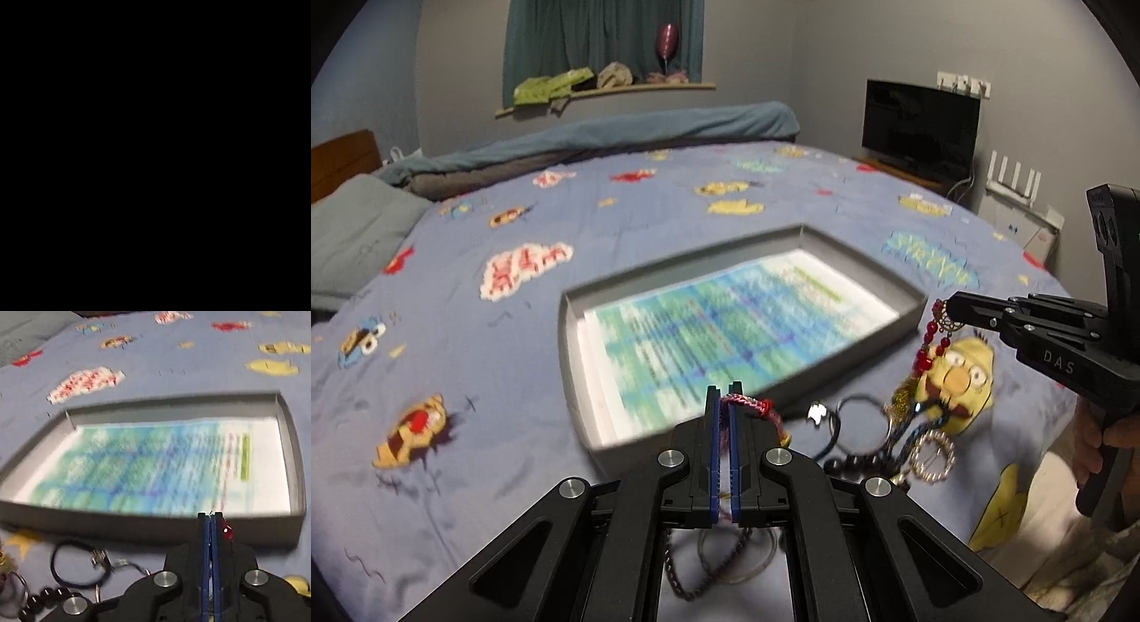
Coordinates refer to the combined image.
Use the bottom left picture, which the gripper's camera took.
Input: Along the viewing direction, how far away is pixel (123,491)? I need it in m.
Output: approximately 0.274 metres
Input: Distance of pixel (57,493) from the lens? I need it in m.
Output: approximately 0.294 metres
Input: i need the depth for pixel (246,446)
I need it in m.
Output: approximately 0.285 metres
